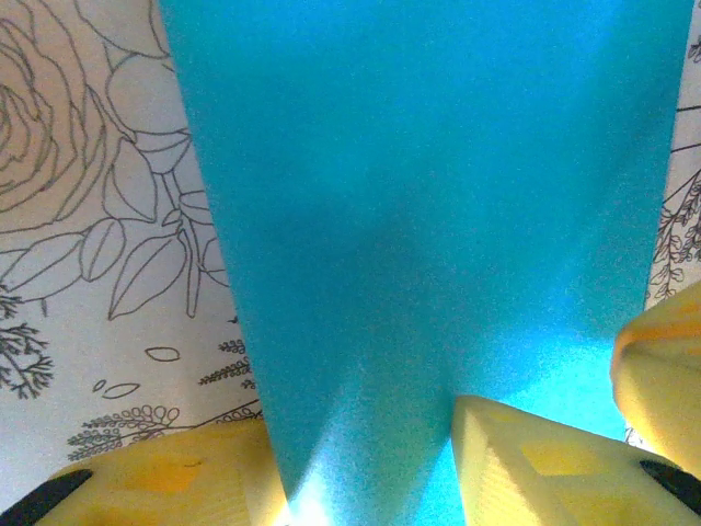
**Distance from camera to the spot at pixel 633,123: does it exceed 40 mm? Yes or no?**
yes

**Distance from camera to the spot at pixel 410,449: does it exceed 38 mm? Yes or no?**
yes

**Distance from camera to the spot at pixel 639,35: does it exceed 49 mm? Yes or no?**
yes

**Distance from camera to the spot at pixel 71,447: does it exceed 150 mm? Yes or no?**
no

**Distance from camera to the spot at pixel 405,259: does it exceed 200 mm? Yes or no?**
no

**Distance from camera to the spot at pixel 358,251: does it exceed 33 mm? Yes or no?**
yes

